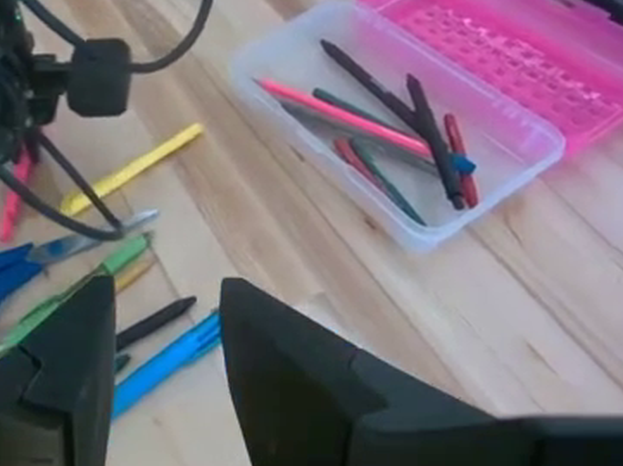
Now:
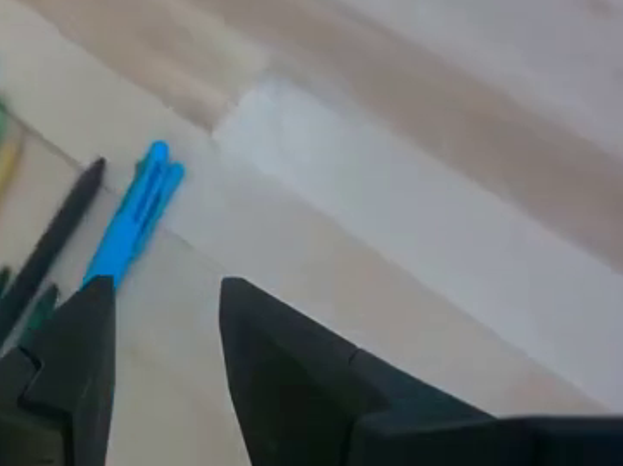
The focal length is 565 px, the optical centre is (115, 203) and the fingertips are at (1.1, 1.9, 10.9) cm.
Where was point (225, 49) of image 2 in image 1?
[297, 274]
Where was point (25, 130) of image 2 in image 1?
[155, 259]
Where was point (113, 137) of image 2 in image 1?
[206, 289]
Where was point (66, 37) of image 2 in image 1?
[205, 222]
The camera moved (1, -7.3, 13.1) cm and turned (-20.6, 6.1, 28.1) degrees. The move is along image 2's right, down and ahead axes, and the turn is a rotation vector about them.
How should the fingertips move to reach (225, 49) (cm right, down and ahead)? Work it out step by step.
Match in image 1: (297, 274)
Lens distortion: small
With the camera's turn undone = (297, 274) rotated by (20.6, -6.1, -28.1) degrees = (203, -6)
Disparity in y = -6 - 49 = -55 px
Pixels from centre = -6 - 203 = -209 px
Depth = (focal length × move down - pixels from centre × move ahead) / disparity = (565 × (-7.3) - (-209) × 13.1) / (-55) = (-4124.5 - (-2737.9)) / (-55) = -1386.6 / (-55) = 25.2 cm
Right of the camera = (x - centre x) × depth / focal length = (225 - 115) × 25.2 / 565 = 4.9 cm
Down from the camera = (y - centre y) × depth / focal length = (49 - 203) × 25.2 / 565 = -6.9 cm
Offset = (right, down, depth) - fingertips = (4.9, -6.9, 25.2) - (1.1, 1.9, 10.9) = (3.8, -8.8, 14.3) cm
Is that point where the fingertips would close? no
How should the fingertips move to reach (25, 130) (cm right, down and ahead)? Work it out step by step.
Match in image 1: (155, 259)
Lens distortion: small
With the camera's turn undone = (155, 259) rotated by (20.6, -6.1, -28.1) degrees = (69, 49)
Disparity in y = 49 - 130 = -81 px
Pixels from centre = 49 - 203 = -154 px
Depth = (focal length × move down - pixels from centre × move ahead) / disparity = (565 × (-7.3) - (-154) × 13.1) / (-81) = (-4124.5 - (-2017.4)) / (-81) = -2107.1 / (-81) = 26.0 cm
Right of the camera = (x - centre x) × depth / focal length = (25 - 115) × 26.0 / 565 = -4.1 cm
Down from the camera = (y - centre y) × depth / focal length = (130 - 203) × 26.0 / 565 = -3.4 cm
Offset = (right, down, depth) - fingertips = (-4.1, -3.4, 26.0) - (1.1, 1.9, 10.9) = (-5.2, -5.3, 15.1) cm
Is that point where the fingertips would close? no
